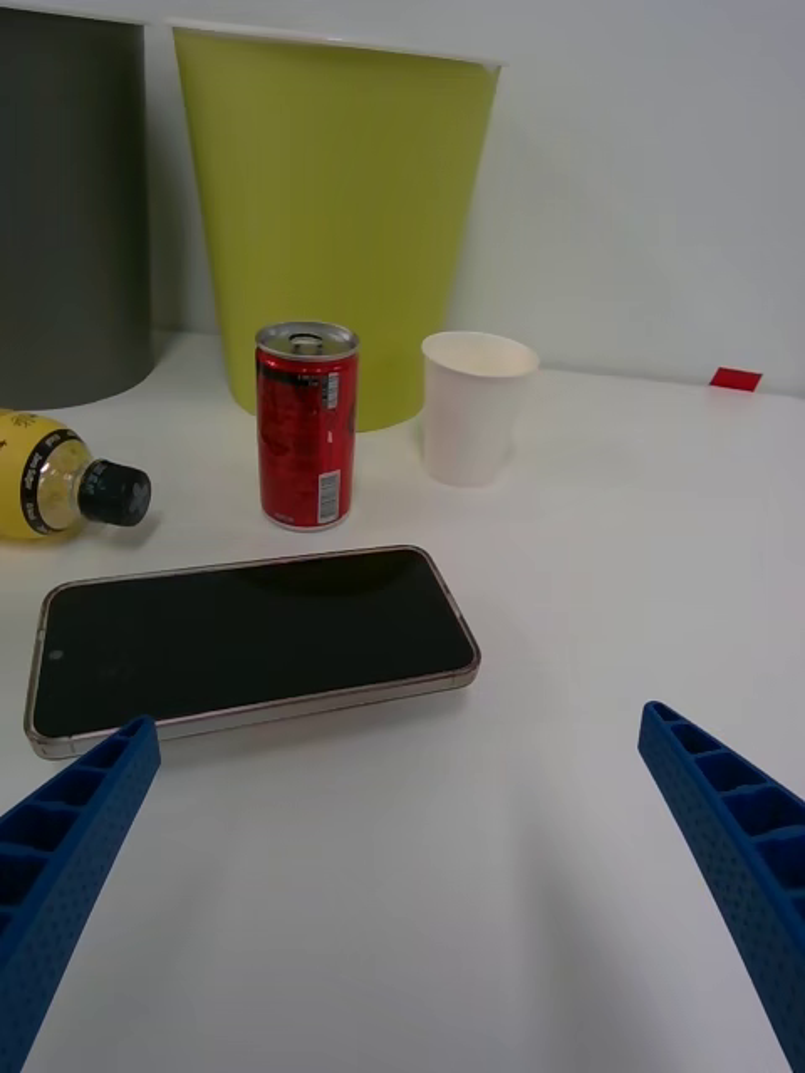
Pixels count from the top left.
Question: For a person standing opposite the camera and facing it, which side of the white paper cup is the black smartphone on from their point of view, left or right? Answer in JSON.
Answer: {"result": "right"}

Question: If this photo were printed on thin paper and viewed from the front, which side would the black smartphone be on, right or left? Answer in JSON.
Answer: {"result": "left"}

Question: When passing the yellow-label bottle @ <42, 475> over to the white paper cup, does the object travel rightward in the photo? Answer in JSON.
Answer: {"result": "yes"}

Question: Turning the image 90 degrees clockwise, in which half would the gray bin @ <74, 203> land, bottom or top? Answer in JSON.
Answer: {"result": "top"}

